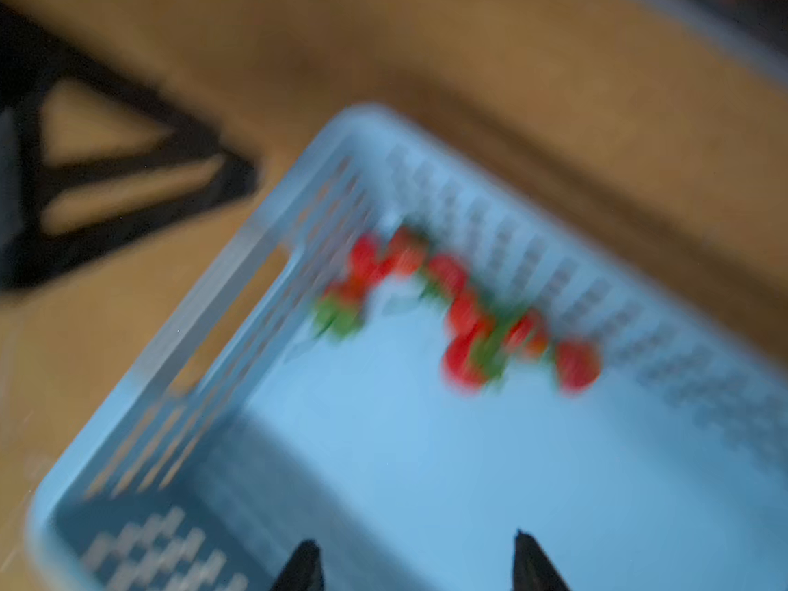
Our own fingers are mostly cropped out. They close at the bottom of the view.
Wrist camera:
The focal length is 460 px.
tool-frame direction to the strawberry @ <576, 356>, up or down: down
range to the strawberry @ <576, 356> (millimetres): 242
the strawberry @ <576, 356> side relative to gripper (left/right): right
